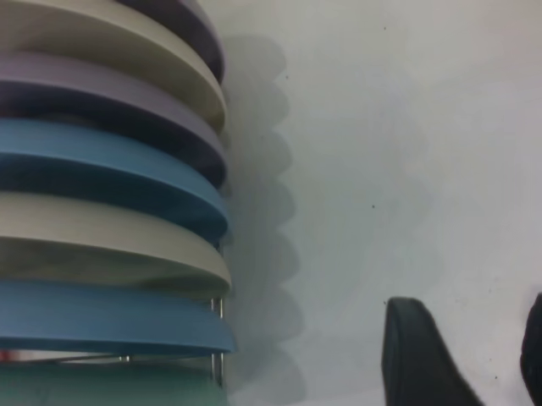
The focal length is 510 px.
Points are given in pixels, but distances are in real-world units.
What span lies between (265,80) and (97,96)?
0.554 feet

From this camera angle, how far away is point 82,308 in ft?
0.70

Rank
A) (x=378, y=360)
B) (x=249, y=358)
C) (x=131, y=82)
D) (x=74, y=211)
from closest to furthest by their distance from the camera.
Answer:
(x=74, y=211) < (x=131, y=82) < (x=378, y=360) < (x=249, y=358)

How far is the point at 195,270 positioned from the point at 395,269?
123mm

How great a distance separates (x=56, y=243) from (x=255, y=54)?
0.780 feet

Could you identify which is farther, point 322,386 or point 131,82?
point 322,386

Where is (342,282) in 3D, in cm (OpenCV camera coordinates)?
(4.8, 4.7, 32.5)

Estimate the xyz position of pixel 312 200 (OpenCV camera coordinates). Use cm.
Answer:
(3.1, -0.4, 34.7)

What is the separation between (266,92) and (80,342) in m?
0.24

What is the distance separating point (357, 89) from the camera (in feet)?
1.14

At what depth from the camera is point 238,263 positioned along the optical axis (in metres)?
0.37

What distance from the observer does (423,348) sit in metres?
0.10

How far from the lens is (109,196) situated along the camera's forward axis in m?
0.26

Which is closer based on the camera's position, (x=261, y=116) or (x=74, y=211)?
(x=74, y=211)

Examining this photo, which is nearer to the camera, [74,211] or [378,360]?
[74,211]

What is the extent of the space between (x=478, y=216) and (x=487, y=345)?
7.1 centimetres

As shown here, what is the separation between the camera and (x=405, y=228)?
1.023 feet

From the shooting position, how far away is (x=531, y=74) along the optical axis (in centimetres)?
29.4

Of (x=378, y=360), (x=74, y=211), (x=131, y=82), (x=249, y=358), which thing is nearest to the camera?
(x=74, y=211)

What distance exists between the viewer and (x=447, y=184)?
12.00 inches

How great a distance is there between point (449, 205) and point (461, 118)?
0.05 meters

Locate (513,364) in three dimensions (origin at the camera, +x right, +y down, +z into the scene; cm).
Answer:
(12.8, 8.1, 26.9)

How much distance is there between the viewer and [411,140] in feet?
1.05
